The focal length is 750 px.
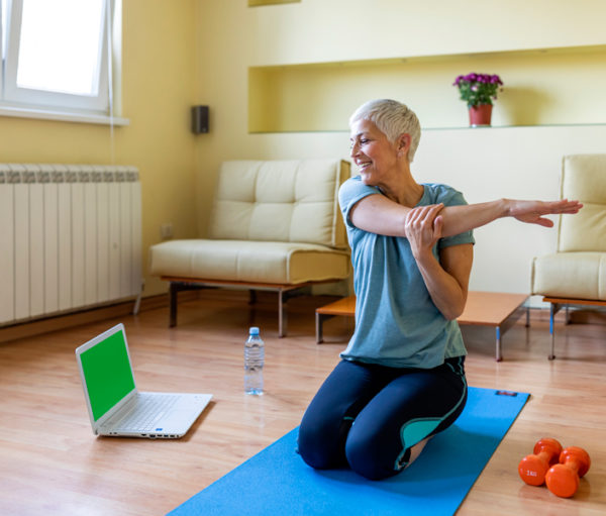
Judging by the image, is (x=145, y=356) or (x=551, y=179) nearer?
(x=145, y=356)

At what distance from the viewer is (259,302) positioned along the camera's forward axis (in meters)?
4.85

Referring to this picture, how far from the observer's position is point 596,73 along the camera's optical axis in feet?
13.9

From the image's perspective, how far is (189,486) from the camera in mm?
1878

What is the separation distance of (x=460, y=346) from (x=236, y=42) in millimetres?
3286

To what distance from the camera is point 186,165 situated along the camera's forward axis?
4930mm

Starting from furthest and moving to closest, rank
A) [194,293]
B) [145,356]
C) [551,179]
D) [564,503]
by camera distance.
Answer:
1. [194,293]
2. [551,179]
3. [145,356]
4. [564,503]

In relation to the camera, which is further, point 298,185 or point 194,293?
point 194,293

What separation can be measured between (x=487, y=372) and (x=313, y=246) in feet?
4.08

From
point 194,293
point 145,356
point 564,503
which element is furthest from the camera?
point 194,293

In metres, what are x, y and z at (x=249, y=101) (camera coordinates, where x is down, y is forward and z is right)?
(-1.01, 4.84, -0.34)

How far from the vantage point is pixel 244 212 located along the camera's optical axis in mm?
4410

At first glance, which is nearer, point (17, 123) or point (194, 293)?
point (17, 123)

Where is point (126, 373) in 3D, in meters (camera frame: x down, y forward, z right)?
(0.39, 2.53, -0.59)

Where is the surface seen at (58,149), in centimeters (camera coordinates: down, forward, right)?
(-56, 389, -127)

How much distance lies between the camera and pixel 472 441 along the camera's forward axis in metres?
2.17

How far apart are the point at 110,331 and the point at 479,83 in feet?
8.80

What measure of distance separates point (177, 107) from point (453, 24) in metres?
1.78

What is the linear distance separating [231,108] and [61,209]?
155 cm

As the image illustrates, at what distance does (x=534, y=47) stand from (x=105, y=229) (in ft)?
8.33

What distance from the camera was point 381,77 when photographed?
15.5 feet

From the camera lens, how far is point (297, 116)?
4992 mm

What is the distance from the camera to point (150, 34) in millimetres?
4516
